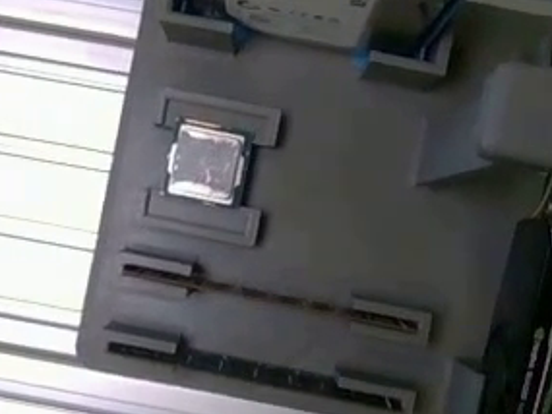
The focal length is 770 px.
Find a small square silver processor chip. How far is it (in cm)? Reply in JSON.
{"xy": [210, 155], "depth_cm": 35.2}
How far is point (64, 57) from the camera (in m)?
0.371
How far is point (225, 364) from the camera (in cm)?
36.3
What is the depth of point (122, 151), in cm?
36.4
